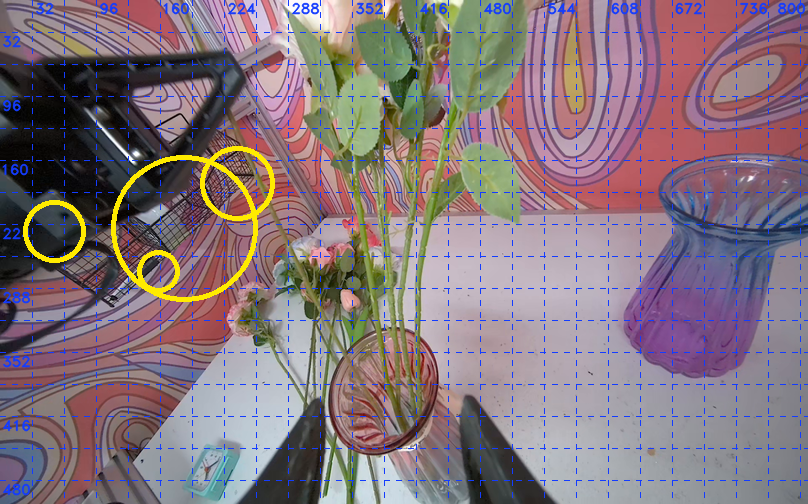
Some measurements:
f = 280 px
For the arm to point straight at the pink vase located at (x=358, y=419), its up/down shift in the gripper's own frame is 0.148 m down.
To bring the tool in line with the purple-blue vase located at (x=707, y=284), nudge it right.
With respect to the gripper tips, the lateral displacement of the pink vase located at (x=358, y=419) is 0.023 m left.
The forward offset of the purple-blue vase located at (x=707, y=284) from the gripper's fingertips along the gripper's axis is 0.153 m.
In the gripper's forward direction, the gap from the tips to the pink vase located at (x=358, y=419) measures 0.098 m.
